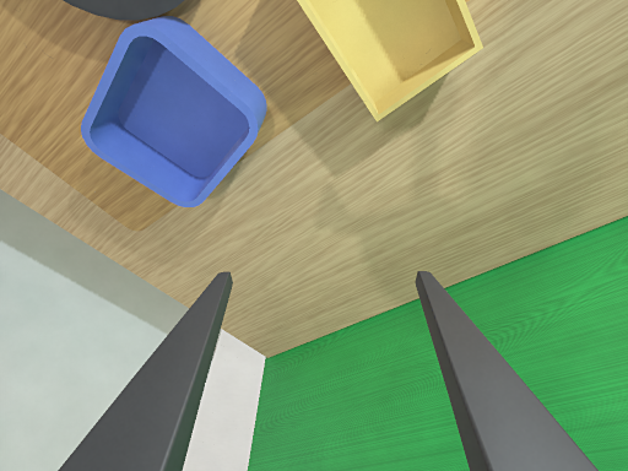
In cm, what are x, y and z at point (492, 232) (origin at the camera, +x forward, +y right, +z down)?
(37.0, 20.8, -0.4)

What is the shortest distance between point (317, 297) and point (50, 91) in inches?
14.48

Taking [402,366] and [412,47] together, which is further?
[402,366]

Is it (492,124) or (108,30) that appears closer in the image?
(108,30)

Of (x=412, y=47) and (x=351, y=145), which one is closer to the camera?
(x=412, y=47)

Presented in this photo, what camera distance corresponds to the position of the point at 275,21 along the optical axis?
24.5cm

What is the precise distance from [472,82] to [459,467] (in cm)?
35.5

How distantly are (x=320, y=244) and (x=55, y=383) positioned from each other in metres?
0.443

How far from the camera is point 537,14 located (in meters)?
0.236

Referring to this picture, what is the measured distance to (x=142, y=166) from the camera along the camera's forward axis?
0.290 m

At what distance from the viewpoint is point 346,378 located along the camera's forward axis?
0.448 meters

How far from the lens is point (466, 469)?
301 millimetres

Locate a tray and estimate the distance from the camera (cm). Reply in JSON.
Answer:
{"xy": [172, 111], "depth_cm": 28.9}

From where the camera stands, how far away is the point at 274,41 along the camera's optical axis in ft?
0.830

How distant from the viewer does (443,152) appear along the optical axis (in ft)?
1.014

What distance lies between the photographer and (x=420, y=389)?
1.229 ft

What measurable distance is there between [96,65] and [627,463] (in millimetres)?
532

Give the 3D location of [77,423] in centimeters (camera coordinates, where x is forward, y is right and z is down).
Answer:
(46.3, -34.5, 27.5)
